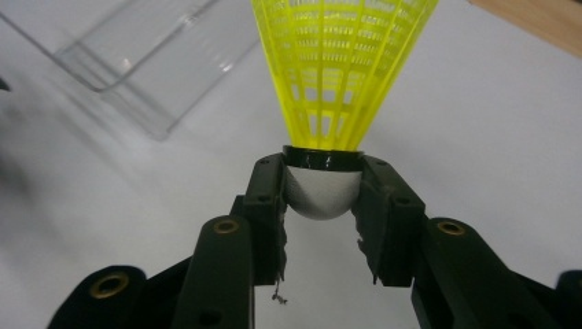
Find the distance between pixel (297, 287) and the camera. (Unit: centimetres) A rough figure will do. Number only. 21
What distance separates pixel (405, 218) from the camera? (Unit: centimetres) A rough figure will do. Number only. 7
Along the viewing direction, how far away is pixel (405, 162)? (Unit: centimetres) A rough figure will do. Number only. 24
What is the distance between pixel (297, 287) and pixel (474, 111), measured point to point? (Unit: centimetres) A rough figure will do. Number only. 21
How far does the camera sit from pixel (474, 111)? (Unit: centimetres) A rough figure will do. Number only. 26
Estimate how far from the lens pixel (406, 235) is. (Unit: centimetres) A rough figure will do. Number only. 7
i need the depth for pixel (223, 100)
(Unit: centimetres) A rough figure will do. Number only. 27
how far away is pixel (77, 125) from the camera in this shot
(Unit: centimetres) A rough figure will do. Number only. 26
